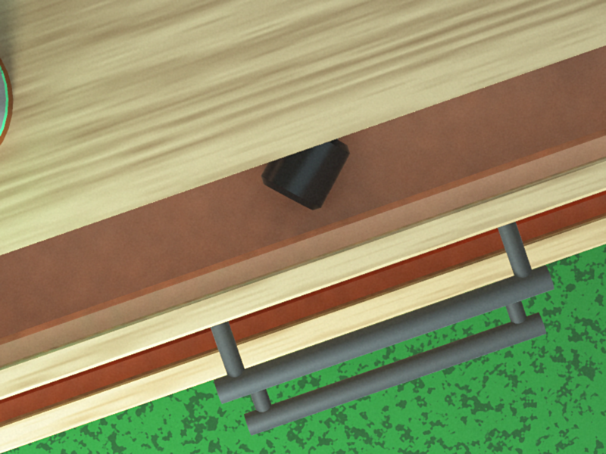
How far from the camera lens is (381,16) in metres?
0.834

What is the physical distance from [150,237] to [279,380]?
0.098 m

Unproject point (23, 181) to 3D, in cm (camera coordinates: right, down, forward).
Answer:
(-11.0, -1.8, 83.6)

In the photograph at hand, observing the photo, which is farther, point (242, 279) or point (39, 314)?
point (39, 314)

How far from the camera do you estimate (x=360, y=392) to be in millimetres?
1007

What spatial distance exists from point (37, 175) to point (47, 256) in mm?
115

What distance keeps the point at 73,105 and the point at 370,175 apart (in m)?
0.165

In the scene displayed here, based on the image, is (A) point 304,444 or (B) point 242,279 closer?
(B) point 242,279

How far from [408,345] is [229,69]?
1.252ft

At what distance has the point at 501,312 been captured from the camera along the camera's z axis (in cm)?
118.3

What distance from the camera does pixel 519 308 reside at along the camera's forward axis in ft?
3.303

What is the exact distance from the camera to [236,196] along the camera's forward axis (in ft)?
3.101

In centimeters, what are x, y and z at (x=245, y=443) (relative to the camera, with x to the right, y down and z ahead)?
(-3.2, 12.1, 118.5)

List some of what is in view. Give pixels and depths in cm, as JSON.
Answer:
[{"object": "plug", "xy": [307, 173], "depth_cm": 91.1}]

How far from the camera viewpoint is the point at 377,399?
118.4 centimetres

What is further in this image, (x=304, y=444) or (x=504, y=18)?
(x=304, y=444)

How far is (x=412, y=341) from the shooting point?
118.3cm

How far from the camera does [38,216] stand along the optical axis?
836 millimetres
